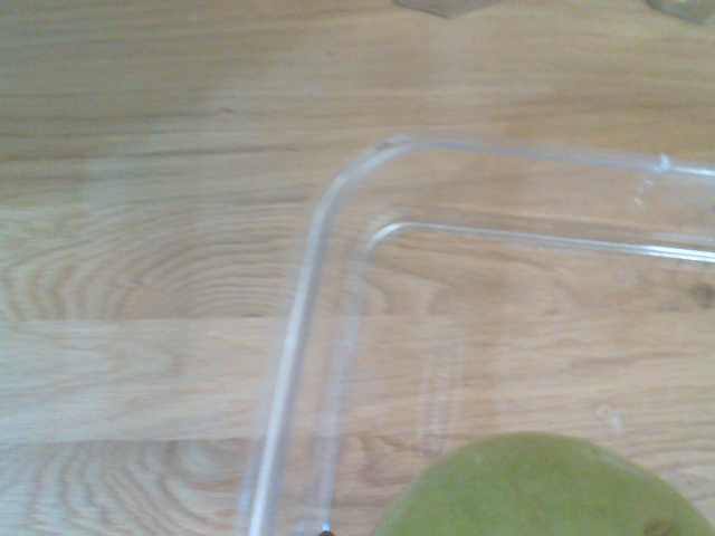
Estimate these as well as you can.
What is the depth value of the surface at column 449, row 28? 31.5 centimetres
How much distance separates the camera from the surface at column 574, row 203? 30.6 centimetres
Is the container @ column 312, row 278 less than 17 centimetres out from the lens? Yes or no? no
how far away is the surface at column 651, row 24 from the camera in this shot 31.7 centimetres
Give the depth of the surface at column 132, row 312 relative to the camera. 29.5 centimetres
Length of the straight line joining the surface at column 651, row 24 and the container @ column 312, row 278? 19.7 centimetres
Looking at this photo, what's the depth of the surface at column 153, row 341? 29.4 centimetres
